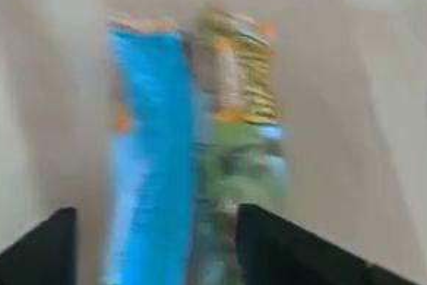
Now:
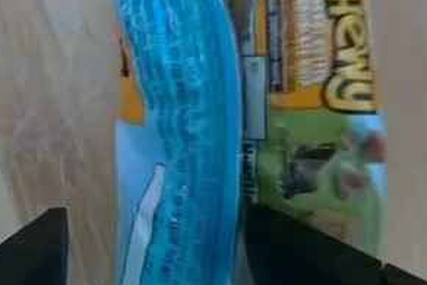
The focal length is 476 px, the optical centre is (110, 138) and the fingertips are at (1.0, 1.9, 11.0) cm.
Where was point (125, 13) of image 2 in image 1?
[117, 61]
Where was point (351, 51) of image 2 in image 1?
[260, 88]
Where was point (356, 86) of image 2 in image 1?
[263, 109]
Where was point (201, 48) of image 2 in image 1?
[166, 85]
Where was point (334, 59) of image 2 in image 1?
[248, 92]
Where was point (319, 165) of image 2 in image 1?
[239, 159]
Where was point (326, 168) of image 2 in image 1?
[244, 160]
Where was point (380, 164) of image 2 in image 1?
[280, 157]
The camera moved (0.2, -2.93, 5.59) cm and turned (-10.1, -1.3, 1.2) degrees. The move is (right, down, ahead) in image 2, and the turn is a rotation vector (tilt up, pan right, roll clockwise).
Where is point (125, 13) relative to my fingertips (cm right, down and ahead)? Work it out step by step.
In image 1: (117, 61)
Lens distortion: small
Without the rotation = (117, 61) rotated by (10.1, 1.3, -1.2) degrees = (126, -29)
Disparity in y = -29 - 13 = -42 px
Pixels from centre = -29 - 138 = -167 px
Depth = (focal length * move down - pixels from centre * move ahead) / disparity = (476 * (-2.93) - (-167) * 5.59) / (-42) = (-1394.68 - (-933.53)) / (-42) = -461.15 / (-42) = 11.0 cm
Right of the camera = (x - centre x) * depth / focal length = (125 - 110) * 11.0 / 476 = 0.3 cm
Down from the camera = (y - centre y) * depth / focal length = (13 - 138) * 11.0 / 476 = -2.9 cm
From the fingertips = (right, down, depth) - fingertips = (0.3, -2.9, 11.0) - (1.0, 1.9, 11.0) = (-0.7, -4.8, 0.0) cm
Between the fingers? no
